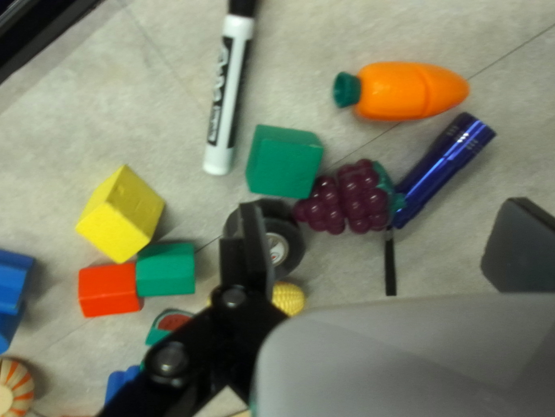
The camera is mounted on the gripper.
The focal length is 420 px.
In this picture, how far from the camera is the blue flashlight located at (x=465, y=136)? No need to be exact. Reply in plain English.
The estimated depth of the blue flashlight located at (x=465, y=136) from the camera is 10 in.
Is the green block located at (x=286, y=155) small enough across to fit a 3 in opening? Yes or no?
Yes
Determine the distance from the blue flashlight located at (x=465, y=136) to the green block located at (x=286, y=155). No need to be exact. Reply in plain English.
The estimated distance from the green block located at (x=286, y=155) to the blue flashlight located at (x=465, y=136) is 5 in.
